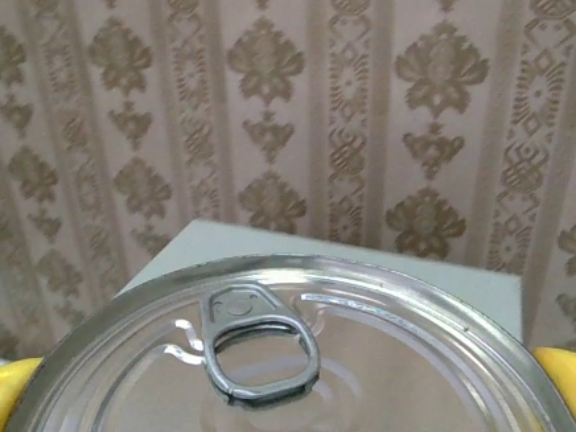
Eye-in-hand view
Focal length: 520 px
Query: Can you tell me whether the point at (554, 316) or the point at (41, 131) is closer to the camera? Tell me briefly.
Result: Going with the point at (554, 316).
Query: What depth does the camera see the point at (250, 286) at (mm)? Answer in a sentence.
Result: That's 110 millimetres.
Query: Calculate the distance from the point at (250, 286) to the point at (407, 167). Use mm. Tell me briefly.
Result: About 345 millimetres, straight-line.
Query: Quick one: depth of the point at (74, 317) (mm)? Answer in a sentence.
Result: Its depth is about 667 millimetres.
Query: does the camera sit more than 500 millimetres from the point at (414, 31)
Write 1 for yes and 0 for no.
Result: 0
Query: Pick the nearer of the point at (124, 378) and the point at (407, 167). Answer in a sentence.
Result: The point at (124, 378) is in front.
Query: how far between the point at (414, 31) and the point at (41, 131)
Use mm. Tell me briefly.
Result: Roughly 390 millimetres in a straight line.
